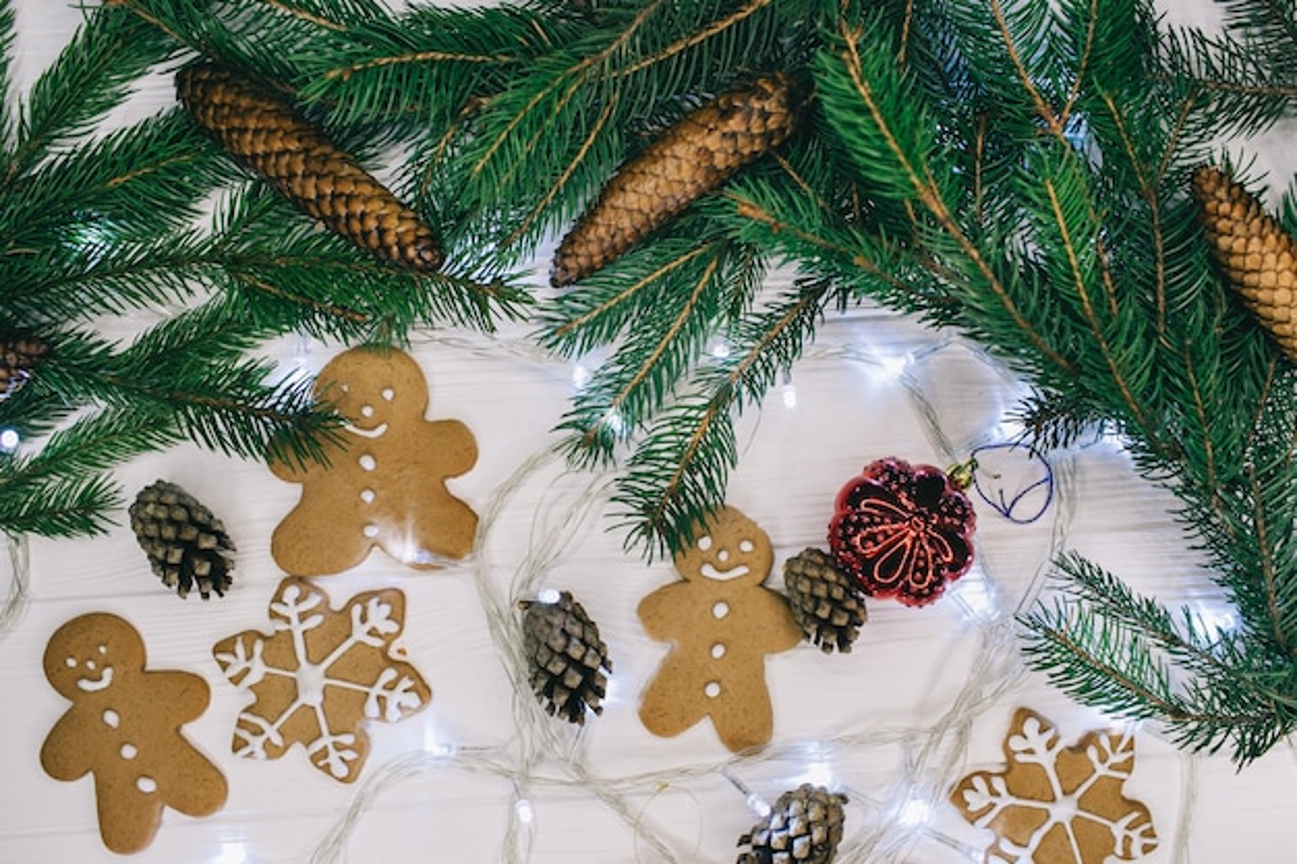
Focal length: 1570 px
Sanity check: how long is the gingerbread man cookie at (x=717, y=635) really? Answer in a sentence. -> It measures roughly 9.7 cm.
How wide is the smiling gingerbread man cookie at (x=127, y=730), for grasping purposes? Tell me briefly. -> Maybe 7.5 cm.
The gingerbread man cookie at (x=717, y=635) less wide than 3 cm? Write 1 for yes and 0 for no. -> 0
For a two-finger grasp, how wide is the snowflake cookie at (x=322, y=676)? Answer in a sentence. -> It's about 8.3 cm across.
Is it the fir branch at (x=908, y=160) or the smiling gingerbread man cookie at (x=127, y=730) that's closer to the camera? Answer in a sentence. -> It's the fir branch.
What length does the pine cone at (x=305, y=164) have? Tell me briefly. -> Roughly 12.2 cm.
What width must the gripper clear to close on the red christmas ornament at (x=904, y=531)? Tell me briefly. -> Maybe 6.0 cm.
